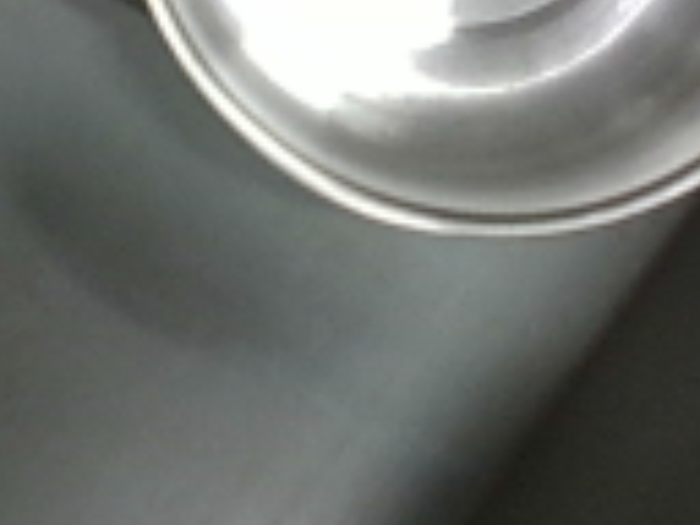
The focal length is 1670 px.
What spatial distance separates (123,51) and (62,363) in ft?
0.20

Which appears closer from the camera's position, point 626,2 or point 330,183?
point 330,183

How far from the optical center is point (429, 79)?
12.30 inches

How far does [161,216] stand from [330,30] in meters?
0.05

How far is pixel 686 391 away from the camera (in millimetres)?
279

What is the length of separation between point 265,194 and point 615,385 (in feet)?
0.24

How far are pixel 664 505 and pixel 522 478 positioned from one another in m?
0.06

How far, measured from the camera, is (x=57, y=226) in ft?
1.04

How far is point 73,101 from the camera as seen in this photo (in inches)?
12.31

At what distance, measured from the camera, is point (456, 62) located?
0.31 metres

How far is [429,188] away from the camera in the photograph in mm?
279

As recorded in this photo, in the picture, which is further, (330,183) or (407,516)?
(407,516)

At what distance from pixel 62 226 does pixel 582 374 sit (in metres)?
0.10

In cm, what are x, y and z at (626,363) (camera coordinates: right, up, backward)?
(5.0, -1.8, -30.9)

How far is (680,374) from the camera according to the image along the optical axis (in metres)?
0.28

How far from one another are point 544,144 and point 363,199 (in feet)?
0.16

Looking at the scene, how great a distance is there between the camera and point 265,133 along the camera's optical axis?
263mm

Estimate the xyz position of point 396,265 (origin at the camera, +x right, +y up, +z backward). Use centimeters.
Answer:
(0.9, -0.1, -32.0)

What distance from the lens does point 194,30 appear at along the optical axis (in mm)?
266

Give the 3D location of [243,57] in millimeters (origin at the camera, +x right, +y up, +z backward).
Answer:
(-18, 35, -287)
